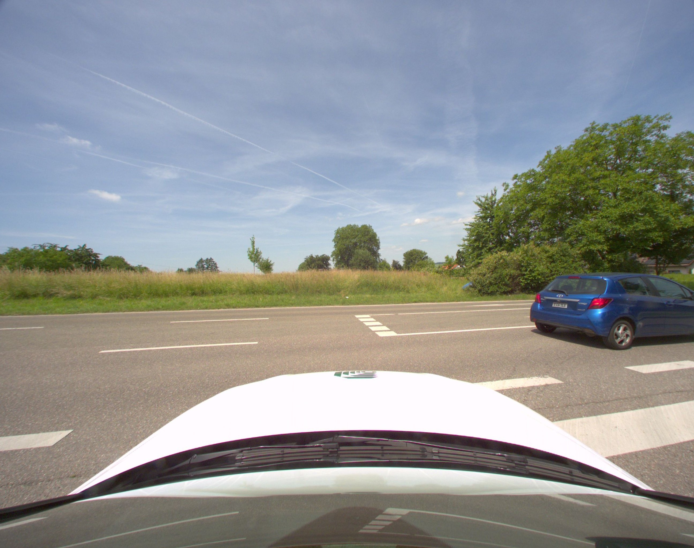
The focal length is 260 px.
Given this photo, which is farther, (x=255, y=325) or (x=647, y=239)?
(x=647, y=239)

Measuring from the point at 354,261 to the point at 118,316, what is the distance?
2230 inches

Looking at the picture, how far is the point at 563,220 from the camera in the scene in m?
18.4

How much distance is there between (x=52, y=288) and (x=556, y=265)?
2702cm

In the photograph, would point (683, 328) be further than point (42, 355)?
Yes

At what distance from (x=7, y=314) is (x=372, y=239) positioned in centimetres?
6714

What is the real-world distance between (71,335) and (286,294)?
8.07 meters

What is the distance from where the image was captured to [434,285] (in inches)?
651

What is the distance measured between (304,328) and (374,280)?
976 cm

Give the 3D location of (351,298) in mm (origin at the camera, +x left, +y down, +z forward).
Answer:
(36, 1333, 13474)

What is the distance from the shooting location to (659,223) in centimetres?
1452

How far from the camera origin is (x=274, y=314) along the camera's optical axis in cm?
939

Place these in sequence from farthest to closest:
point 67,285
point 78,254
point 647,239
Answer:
point 78,254, point 647,239, point 67,285

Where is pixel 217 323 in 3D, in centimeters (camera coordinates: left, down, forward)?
(396, 149, 768)

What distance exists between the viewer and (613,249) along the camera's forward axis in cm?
1769

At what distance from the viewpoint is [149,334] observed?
21.0 feet

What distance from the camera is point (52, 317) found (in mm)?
9520

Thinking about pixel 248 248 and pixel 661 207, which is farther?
pixel 248 248

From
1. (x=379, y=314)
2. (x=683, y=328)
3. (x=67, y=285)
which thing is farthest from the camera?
(x=67, y=285)

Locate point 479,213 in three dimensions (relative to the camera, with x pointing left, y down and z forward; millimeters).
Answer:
(-12738, -5820, 25919)

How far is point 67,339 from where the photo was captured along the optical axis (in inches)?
233

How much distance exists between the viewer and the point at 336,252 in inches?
2973

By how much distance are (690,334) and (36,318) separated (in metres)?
18.8
